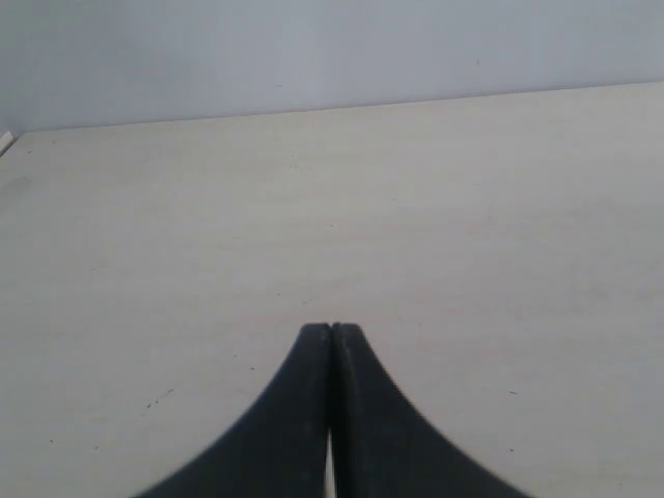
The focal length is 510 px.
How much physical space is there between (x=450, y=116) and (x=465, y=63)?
0.257ft

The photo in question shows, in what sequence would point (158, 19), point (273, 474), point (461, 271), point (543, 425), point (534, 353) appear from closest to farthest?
point (273, 474)
point (543, 425)
point (534, 353)
point (461, 271)
point (158, 19)

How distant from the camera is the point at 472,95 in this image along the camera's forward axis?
26.41 inches

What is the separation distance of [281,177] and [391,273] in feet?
0.599

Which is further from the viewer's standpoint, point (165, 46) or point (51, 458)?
point (165, 46)

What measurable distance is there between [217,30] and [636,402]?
1.768 feet

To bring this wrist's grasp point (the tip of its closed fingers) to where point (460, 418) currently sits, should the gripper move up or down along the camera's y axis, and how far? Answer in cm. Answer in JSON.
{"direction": "down", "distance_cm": 7.8}

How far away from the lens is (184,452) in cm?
28.8

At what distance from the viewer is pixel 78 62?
0.607 m

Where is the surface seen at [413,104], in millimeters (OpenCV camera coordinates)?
(107, -156, 657)

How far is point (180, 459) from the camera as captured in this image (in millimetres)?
285

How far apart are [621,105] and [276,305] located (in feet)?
1.635

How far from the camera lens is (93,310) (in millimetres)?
384

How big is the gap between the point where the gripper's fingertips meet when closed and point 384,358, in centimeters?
22.1

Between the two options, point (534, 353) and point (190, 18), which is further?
point (190, 18)

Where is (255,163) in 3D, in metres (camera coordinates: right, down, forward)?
(-0.081, -0.068, 0.554)

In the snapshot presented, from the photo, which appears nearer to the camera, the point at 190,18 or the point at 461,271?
the point at 461,271

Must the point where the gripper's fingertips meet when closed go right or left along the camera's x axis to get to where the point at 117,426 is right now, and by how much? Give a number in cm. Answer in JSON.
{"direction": "left", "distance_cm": 12.7}

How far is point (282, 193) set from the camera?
1.643 ft

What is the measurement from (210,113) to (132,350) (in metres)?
0.385

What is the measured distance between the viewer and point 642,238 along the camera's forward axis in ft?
1.359

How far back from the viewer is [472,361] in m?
0.326

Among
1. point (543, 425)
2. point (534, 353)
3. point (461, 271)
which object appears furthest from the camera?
point (461, 271)

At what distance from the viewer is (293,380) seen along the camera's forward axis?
8.9cm

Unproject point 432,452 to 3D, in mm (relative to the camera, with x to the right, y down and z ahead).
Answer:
(14, 30, 69)

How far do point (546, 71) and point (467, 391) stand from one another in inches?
19.55

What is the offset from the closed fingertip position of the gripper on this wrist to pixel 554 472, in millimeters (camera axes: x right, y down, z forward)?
(114, 95, 147)
